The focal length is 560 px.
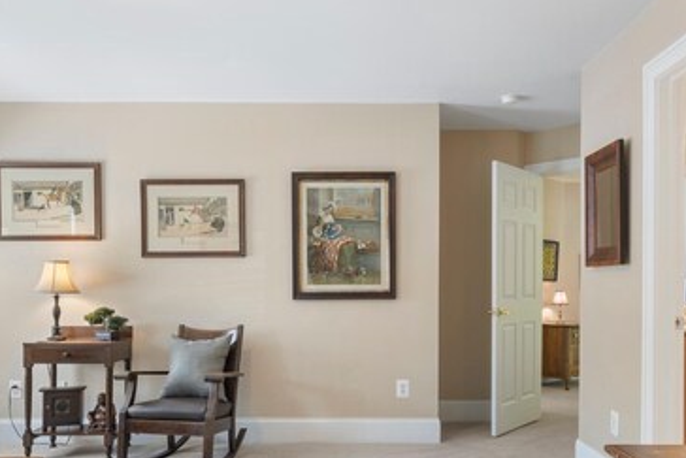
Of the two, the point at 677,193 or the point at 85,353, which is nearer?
the point at 677,193

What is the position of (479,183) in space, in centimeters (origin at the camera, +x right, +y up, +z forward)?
(115, 36, 477)

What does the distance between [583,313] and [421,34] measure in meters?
1.83

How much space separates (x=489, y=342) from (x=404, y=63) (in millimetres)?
2409

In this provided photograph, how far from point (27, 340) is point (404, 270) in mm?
2701

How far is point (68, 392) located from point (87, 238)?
1071 mm

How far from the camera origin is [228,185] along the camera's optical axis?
13.3 feet

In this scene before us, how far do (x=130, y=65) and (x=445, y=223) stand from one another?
261 cm

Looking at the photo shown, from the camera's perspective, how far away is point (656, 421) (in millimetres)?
2435

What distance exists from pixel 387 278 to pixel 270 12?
6.22 ft

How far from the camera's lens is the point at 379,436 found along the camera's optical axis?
3.80 meters

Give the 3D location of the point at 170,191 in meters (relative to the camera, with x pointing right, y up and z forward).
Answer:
(-1.20, 0.24, 4.06)

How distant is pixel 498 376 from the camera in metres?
3.97

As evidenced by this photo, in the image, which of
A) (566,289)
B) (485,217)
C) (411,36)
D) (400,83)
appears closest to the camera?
(411,36)

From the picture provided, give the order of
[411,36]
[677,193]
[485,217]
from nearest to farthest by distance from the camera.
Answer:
1. [677,193]
2. [411,36]
3. [485,217]

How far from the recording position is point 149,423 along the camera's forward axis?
127 inches

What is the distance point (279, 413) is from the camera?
152 inches

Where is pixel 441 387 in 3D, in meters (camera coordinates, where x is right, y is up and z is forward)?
(0.83, -1.33, 4.54)

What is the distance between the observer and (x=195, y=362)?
3561 mm

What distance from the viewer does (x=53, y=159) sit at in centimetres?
409

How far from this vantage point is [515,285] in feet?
13.7

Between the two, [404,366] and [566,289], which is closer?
[404,366]

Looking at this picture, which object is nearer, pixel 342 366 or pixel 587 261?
pixel 587 261
